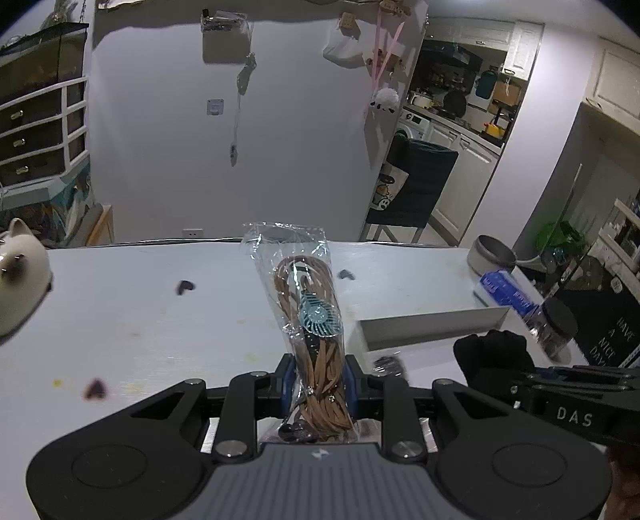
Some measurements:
Measure how far the surface at (131, 237) and the surface at (311, 313) are from each other.

approx 1202 mm

Estimate the camera's range to the surface at (394, 324).

Depth: 387 mm.

From the camera's point of view, is the surface at (311, 313) or the surface at (84, 314) farther away?

That's the surface at (84, 314).

Which is at less depth: the surface at (394, 178) or the surface at (131, 237)?

The surface at (131, 237) is closer to the camera.

Need depth of the surface at (526, 122) from the camera.

Close to 1318 mm.

what depth is the surface at (251, 467) at

Depth: 54 mm.

